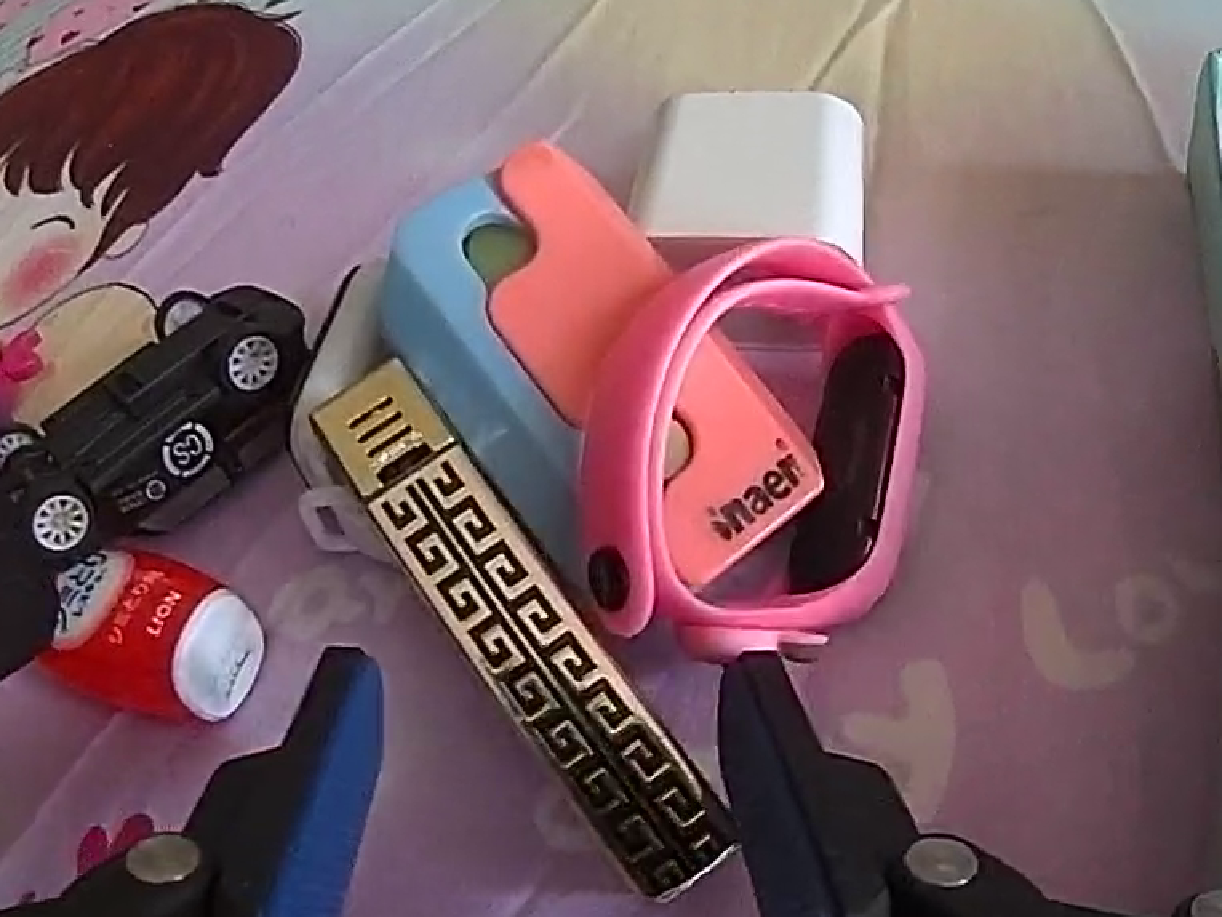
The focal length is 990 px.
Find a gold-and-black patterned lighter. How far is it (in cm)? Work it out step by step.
Pixel: (650, 807)
Edge pixels: (475, 667), (567, 600)
Size in the image = √((567 - 475)² + (667 - 600)²) = 114 px
Actual size ≈ 1.4 cm
Distance = focal length × actual size / size in the image = 990 × 1.4 / 114 = 12.2 cm
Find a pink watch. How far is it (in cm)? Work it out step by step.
Pixel: (810, 279)
Edge pixels: (721, 662), (776, 240)
Size in the image = √((776 - 721)² + (662 - 240)²) = 426 px
Actual size ≈ 6.0 cm
Distance = focal length × actual size / size in the image = 990 × 6.0 / 426 = 13.9 cm
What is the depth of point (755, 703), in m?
0.103
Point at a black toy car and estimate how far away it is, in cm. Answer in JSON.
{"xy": [187, 416], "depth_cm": 16.2}
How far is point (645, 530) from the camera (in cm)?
11.8
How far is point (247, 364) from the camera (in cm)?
16.8
